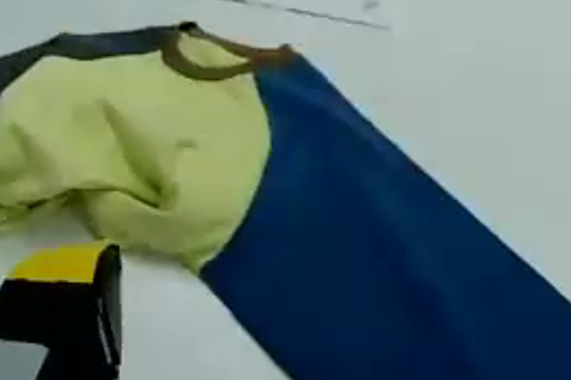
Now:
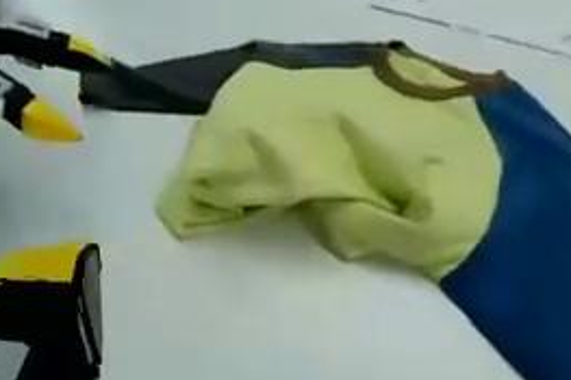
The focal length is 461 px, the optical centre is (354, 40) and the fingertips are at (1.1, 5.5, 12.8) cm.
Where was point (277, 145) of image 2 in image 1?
[36, 138]
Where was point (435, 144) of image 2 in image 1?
[199, 127]
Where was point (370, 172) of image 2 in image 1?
[134, 160]
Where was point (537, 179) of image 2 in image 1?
[308, 157]
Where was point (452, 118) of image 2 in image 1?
[229, 98]
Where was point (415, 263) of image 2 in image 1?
[174, 253]
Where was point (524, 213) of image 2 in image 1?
[289, 194]
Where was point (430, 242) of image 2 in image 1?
[188, 229]
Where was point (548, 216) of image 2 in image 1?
[316, 195]
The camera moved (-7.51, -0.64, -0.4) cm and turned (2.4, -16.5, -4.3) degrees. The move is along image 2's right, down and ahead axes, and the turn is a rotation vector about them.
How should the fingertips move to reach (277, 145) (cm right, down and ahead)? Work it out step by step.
Match in image 1: (36, 138)
Lens distortion: too large to triangulate
Depth ≈ 27.0 cm
Right of the camera ≈ -4.7 cm
Down from the camera ≈ 6.3 cm
From the fingertips = (right, down, depth) - fingertips = (-4.7, 6.3, 27.0) - (1.1, 5.5, 12.8) = (-5.8, 0.8, 14.2) cm
Would the fingertips close on that exact spot? no
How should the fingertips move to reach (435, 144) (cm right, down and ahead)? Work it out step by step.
Match in image 1: (199, 127)
Lens distortion: too large to triangulate
Depth ≈ 29.3 cm
Right of the camera ≈ 5.3 cm
Down from the camera ≈ 6.8 cm
From the fingertips = (right, down, depth) - fingertips = (5.3, 6.8, 29.3) - (1.1, 5.5, 12.8) = (4.2, 1.3, 16.5) cm
Would the fingertips close on that exact spot? no
